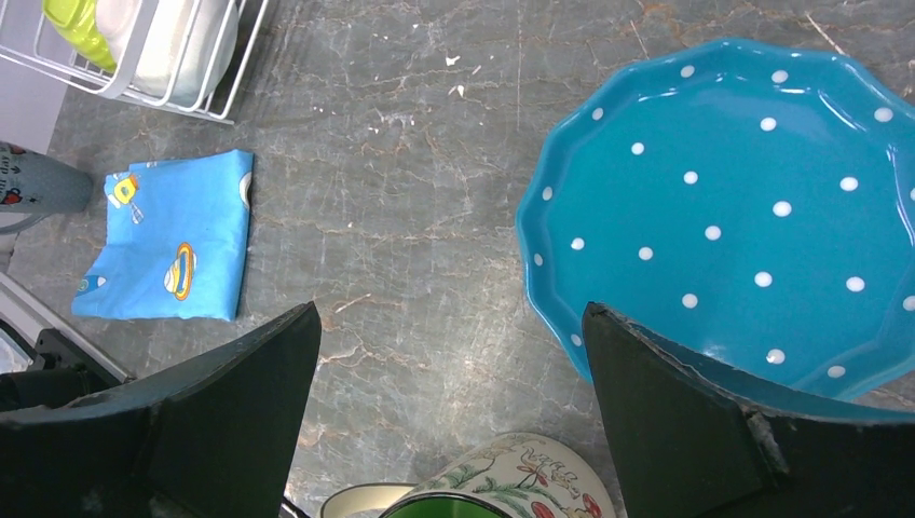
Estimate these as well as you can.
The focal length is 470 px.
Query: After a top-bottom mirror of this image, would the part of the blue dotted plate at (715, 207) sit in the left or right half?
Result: right
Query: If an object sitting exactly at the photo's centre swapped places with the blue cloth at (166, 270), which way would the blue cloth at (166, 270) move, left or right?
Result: right
